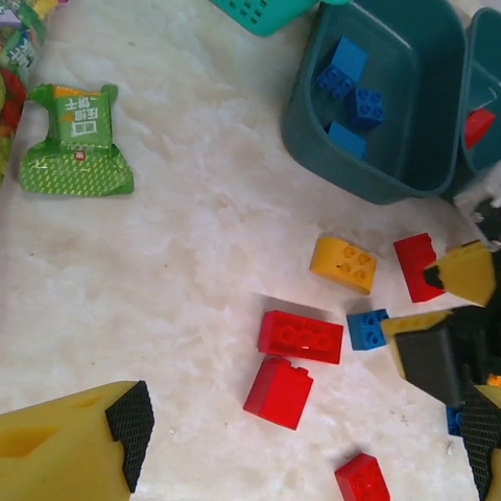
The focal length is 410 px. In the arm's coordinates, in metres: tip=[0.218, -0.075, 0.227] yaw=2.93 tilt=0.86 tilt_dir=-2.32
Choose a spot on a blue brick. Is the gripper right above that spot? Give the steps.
Blue brick: pixel (365, 331)
Where the gripper would land: (141, 373)
Error right in the image ≈ 0.175 m
Error up in the image ≈ 0.033 m
Image right, in the arm's axes = (cos(yaw), sin(yaw)) = (cos(2.93), sin(2.93)) = (-0.978, 0.210)
Image up, in the arm's axes = (-sin(yaw), cos(yaw)) = (-0.210, -0.978)
Move = error right * image right + error up * image up = 0.175 * (-0.978, 0.210) + 0.033 * (-0.210, -0.978) = (-0.178, 0.004) m
Target = tip + move = (0.218, -0.075) + (-0.178, 0.004) = (0.040, -0.071) m
Length of the move = sqrt((-0.178)^2 + 0.004^2) = 0.178 m
Lined up (within 0.02 m)? 0.178 >= 0.02, so no
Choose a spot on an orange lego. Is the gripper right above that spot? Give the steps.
Orange lego: pixel (342, 263)
Where the gripper would land: (141, 373)
Error right in the image ≈ 0.152 m
Error up in the image ≈ 0.090 m
Image right, in the arm's axes = (cos(yaw), sin(yaw)) = (cos(2.93), sin(2.93)) = (-0.978, 0.210)
Image up, in the arm's axes = (-sin(yaw), cos(yaw)) = (-0.210, -0.978)
Move = error right * image right + error up * image up = 0.152 * (-0.978, 0.210) + 0.090 * (-0.210, -0.978) = (-0.168, -0.056) m
Target = tip + move = (0.218, -0.075) + (-0.168, -0.056) = (0.050, -0.131) m
Length of the move = sqrt((-0.168)^2 + (-0.056)^2) = 0.177 m
Lined up (within 0.02 m)? 0.177 >= 0.02, so no
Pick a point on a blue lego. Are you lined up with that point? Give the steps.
Blue lego: pixel (342, 73)
Where the gripper would land: (141, 373)
Error right in the image ≈ 0.143 m
Error up in the image ≈ 0.266 m
Image right, in the arm's axes = (cos(yaw), sin(yaw)) = (cos(2.93), sin(2.93)) = (-0.978, 0.210)
Image up, in the arm's axes = (-sin(yaw), cos(yaw)) = (-0.210, -0.978)
Move = error right * image right + error up * image up = 0.143 * (-0.978, 0.210) + 0.266 * (-0.210, -0.978) = (-0.196, -0.230) m
Target = tip + move = (0.218, -0.075) + (-0.196, -0.230) = (0.022, -0.305) m
Length of the move = sqrt((-0.196)^2 + (-0.230)^2) = 0.302 m
Lined up (within 0.02 m)? 0.302 >= 0.02, so no
